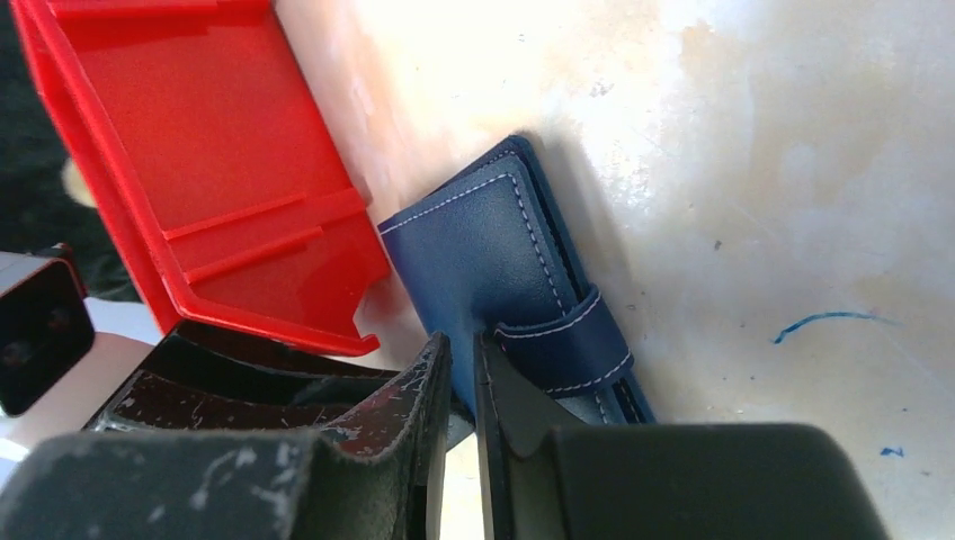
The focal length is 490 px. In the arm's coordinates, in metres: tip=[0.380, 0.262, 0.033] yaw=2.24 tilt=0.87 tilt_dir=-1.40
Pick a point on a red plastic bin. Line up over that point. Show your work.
Red plastic bin: pixel (170, 83)
Where the gripper would land: (508, 316)
Error right in the image ≈ -0.114 m
Error up in the image ≈ 0.066 m
Image right, in the arm's axes = (cos(yaw), sin(yaw)) = (cos(2.24), sin(2.24)) = (-0.620, 0.784)
Image up, in the arm's axes = (-sin(yaw), cos(yaw)) = (-0.784, -0.620)
Move = error right · image right + error up · image up = -0.114 · (-0.620, 0.784) + 0.066 · (-0.784, -0.620) = (0.019, -0.130) m
New position = tip + move = (0.380, 0.262) + (0.019, -0.130) = (0.399, 0.132) m
Distance to move = √(0.019² + (-0.130)²) = 0.131 m
Lined up to begin with (within 0.02 m)? 0.131 ≥ 0.02, so no
